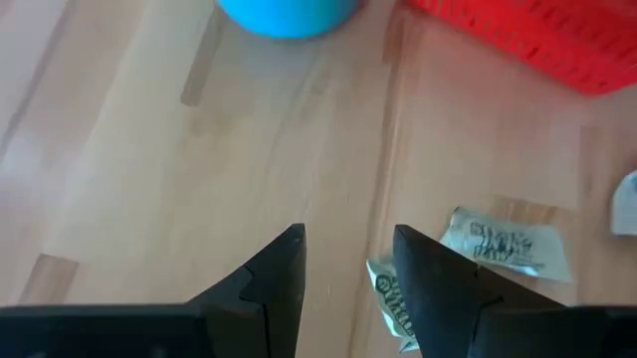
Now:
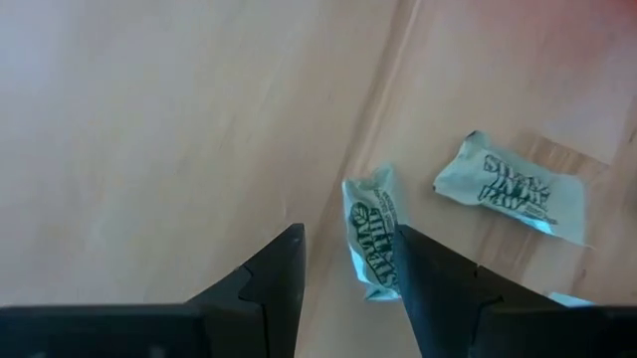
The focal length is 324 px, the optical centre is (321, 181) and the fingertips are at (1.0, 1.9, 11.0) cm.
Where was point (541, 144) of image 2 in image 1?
[516, 205]
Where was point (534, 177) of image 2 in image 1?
[515, 232]
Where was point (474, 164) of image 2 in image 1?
[463, 231]
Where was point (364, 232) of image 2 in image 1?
[390, 296]
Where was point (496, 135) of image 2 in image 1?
[477, 206]
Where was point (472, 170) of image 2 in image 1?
[463, 236]
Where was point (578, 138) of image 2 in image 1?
[544, 195]
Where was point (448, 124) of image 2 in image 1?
[437, 204]
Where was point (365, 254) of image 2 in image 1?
[394, 314]
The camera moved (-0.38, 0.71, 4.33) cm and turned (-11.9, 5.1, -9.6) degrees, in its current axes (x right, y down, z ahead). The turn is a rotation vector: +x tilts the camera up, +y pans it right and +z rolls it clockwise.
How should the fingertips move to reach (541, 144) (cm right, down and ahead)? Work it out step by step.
In image 1: (516, 205)
Lens distortion: small
Corrected for the turn = (516, 205) rotated by (11.9, -5.1, 9.6) degrees = (477, 167)
Disparity in x = 477 - 541 = -64 px
Pixels from centre = 477 - 321 = 156 px
Depth = (focal length × move right - pixels from centre × move ahead) / disparity = (324 × (-0.38) - 156 × 4.33) / (-64) = (-123.12 - 675.48) / (-64) = -798.6 / (-64) = 12.5 cm
Right of the camera = (x - centre x) × depth / focal length = (541 - 321) × 12.5 / 324 = 8.5 cm
Down from the camera = (y - centre y) × depth / focal length = (144 - 181) × 12.5 / 324 = -1.4 cm
From the fingertips = (right, down, depth) - fingertips = (8.5, -1.4, 12.5) - (1.0, 1.9, 11.0) = (7.5, -3.3, 1.5) cm
Between the fingers? no
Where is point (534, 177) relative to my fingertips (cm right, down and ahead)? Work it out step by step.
In image 1: (515, 232)
Lens distortion: small
Corrected for the turn = (515, 232) rotated by (11.9, -5.1, 9.6) degrees = (470, 191)
Disparity in x = 470 - 534 = -64 px
Pixels from centre = 470 - 321 = 149 px
Depth = (focal length × move right - pixels from centre × move ahead) / disparity = (324 × (-0.38) - 149 × 4.33) / (-64) = (-123.12 - 645.17) / (-64) = -768.29 / (-64) = 12.0 cm
Right of the camera = (x - centre x) × depth / focal length = (534 - 321) × 12.0 / 324 = 7.9 cm
Down from the camera = (y - centre y) × depth / focal length = (177 - 181) × 12.0 / 324 = -0.1 cm
From the fingertips = (right, down, depth) - fingertips = (7.9, -0.1, 12.0) - (1.0, 1.9, 11.0) = (6.9, -2.0, 1.0) cm
Between the fingers? no
